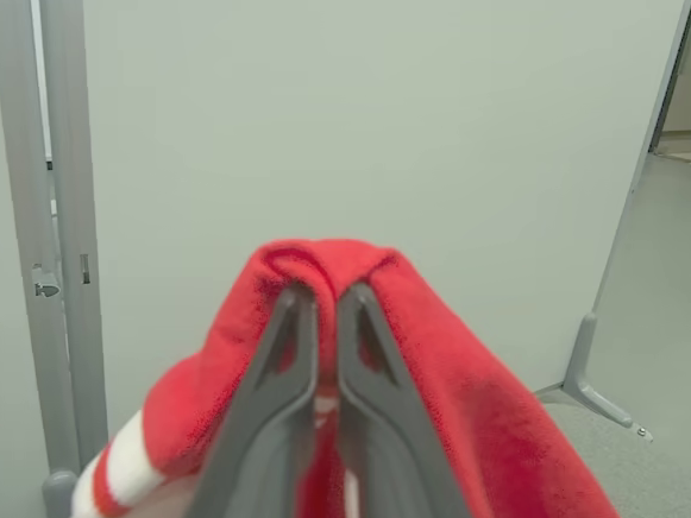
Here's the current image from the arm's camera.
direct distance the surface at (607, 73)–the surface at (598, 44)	0.057 meters
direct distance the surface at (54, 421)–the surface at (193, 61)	0.429 meters
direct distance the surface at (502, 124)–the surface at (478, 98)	0.071 meters
